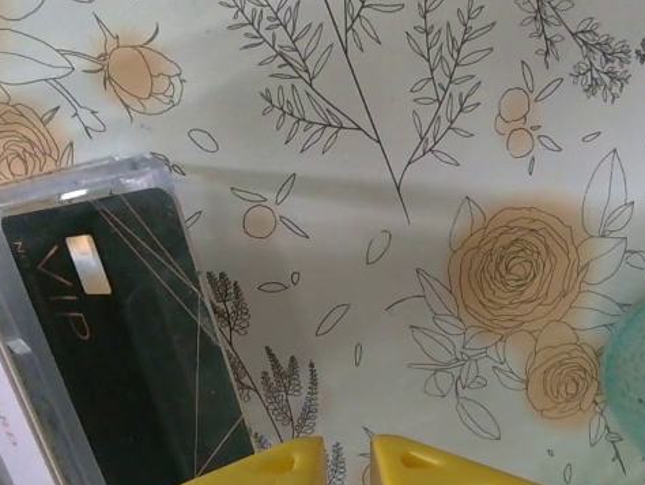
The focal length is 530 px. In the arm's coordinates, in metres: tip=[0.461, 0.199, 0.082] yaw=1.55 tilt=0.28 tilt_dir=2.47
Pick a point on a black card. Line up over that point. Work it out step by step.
Black card: at (121, 342)
Spot straight below the gripper: (307, 335)
Error right in the image ≈ -0.038 m
Error up in the image ≈ 0.021 m
Image right, in the arm's axes = (cos(yaw), sin(yaw)) = (cos(1.55), sin(1.55)) = (0.021, 1.000)
Image up, in the arm's axes = (-sin(yaw), cos(yaw)) = (-1.000, 0.021)
Move = error right * image right + error up * image up = -0.038 * (0.021, 1.000) + 0.021 * (-1.000, 0.021) = (-0.022, -0.038) m
Goal = tip + move = (0.461, 0.199) + (-0.022, -0.038) = (0.439, 0.161) m
Length of the move = sqrt((-0.022)^2 + (-0.038)^2) = 0.044 m
Lined up before moving (within 0.02 m)? 0.044 >= 0.02, so no
